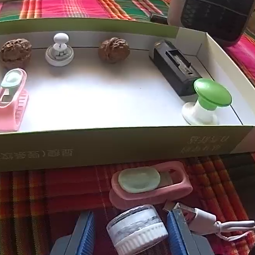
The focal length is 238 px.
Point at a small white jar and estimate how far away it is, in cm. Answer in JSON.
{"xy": [137, 231], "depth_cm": 10.3}
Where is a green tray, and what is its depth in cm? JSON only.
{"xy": [92, 148], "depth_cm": 12.9}
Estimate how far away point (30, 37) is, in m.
0.195
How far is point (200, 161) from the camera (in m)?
0.169
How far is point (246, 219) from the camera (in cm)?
14.9
